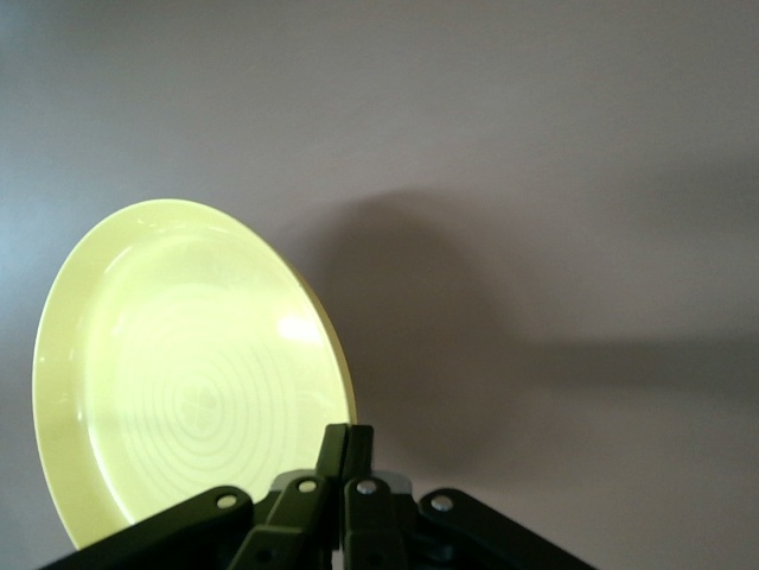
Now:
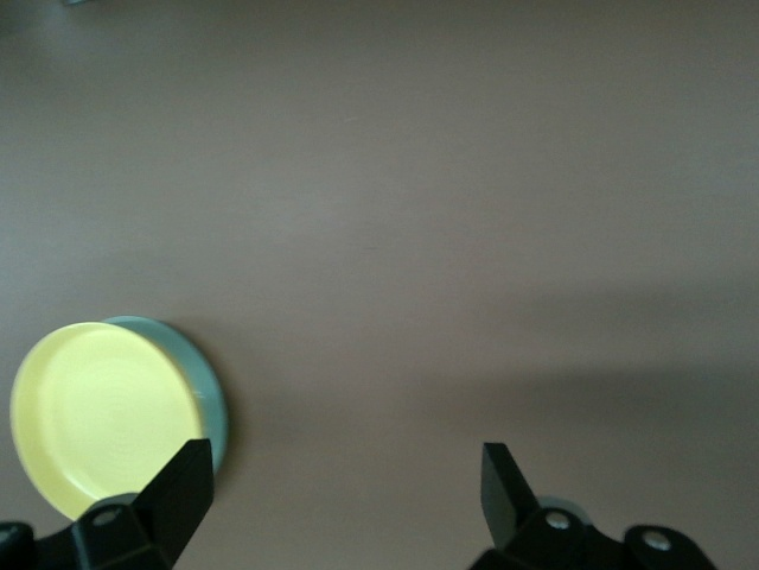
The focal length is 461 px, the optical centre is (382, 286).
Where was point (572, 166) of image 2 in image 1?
[507, 98]
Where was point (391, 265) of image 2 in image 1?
[307, 239]
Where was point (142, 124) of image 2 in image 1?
[63, 91]
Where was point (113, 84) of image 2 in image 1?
[30, 48]
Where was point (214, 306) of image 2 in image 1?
hidden
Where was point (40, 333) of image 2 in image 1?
[38, 305]
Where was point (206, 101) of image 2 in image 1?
[109, 57]
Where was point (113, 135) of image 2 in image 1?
[44, 106]
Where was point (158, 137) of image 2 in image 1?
[78, 104]
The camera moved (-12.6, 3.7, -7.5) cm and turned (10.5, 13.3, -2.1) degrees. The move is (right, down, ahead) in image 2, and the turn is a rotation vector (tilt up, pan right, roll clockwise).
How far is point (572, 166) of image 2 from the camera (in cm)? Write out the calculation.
In image 1: (507, 98)
Lens distortion: small
With the camera's turn undone = (507, 98) rotated by (-10.5, -13.3, 2.1) degrees = (398, 198)
Shift in x = 398 - 572 = -174 px
Pixels from centre = 398 - 382 = 16 px
Depth = (focal length · move right - pixels from centre · move ahead) / shift = (461 · (-12.6) - 16 · (-7.5)) / (-174) = (-5808.6 - (-120)) / (-174) = -5688.6 / (-174) = 32.7 cm
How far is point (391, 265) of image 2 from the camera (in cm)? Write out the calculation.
In image 1: (307, 239)
Lens distortion: small
With the camera's turn undone = (307, 239) rotated by (-10.5, -13.3, 2.1) degrees = (191, 319)
Shift in x = 191 - 391 = -200 px
Pixels from centre = 191 - 382 = -191 px
Depth = (focal length · move right - pixels from centre · move ahead) / shift = (461 · (-12.6) - (-191) · (-7.5)) / (-200) = (-5808.6 - 1432.5) / (-200) = -7241.1 / (-200) = 36.2 cm
